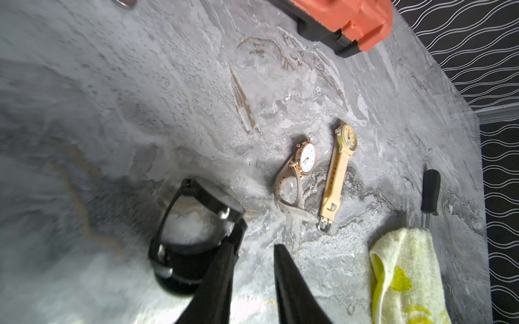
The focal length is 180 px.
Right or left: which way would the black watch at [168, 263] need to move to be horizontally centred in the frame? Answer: right
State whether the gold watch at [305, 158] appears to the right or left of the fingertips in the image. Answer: right
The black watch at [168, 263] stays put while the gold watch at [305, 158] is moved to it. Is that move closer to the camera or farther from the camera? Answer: closer
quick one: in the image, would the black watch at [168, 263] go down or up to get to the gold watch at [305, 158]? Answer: up
